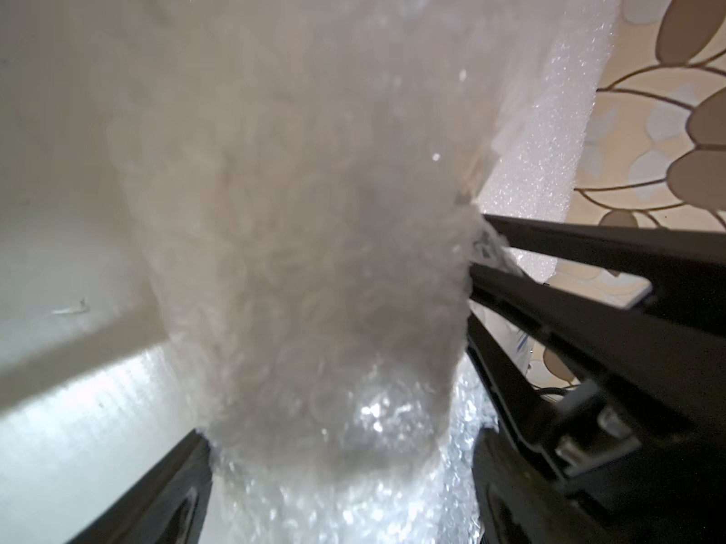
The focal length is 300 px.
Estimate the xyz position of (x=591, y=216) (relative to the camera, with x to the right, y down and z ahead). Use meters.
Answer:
(0.388, -0.090, 0.545)

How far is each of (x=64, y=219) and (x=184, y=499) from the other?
0.08m

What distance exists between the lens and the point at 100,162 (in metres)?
0.08

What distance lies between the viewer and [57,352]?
3.30 inches

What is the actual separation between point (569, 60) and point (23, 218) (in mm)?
439

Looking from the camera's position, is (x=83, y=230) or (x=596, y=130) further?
(x=596, y=130)

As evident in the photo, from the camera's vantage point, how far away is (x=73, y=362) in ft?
0.29

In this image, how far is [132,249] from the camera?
0.297ft

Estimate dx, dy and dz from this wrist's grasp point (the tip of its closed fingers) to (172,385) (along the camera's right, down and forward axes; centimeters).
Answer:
(-6.7, -0.9, 1.7)

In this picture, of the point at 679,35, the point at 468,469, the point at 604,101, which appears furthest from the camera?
the point at 604,101

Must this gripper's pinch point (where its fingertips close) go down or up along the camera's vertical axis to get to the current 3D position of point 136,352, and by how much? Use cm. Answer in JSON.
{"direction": "up", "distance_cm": 2.4}

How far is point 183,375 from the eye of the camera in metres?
0.11

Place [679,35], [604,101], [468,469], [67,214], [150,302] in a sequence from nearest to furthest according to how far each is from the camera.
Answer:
[67,214] < [150,302] < [468,469] < [679,35] < [604,101]

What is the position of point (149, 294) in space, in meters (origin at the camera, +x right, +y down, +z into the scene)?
(-0.072, 0.007, 0.098)

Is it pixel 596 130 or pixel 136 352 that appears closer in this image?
pixel 136 352

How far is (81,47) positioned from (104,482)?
0.13 metres

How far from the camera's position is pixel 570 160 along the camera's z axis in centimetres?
45.1

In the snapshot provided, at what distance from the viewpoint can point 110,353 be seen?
9.4cm

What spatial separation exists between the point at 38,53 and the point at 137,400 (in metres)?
0.10

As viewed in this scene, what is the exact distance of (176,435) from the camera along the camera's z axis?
0.12m

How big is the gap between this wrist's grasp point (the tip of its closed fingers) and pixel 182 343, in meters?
0.07

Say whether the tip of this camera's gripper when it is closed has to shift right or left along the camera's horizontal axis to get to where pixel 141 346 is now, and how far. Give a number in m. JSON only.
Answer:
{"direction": "left", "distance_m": 0.071}

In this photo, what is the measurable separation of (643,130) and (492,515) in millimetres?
580

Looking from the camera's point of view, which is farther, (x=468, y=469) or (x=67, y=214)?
(x=468, y=469)

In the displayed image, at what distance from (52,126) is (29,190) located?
0.02 metres

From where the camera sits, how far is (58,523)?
97 millimetres

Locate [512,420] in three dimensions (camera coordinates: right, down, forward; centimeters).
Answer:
(5.7, 5.4, 12.1)
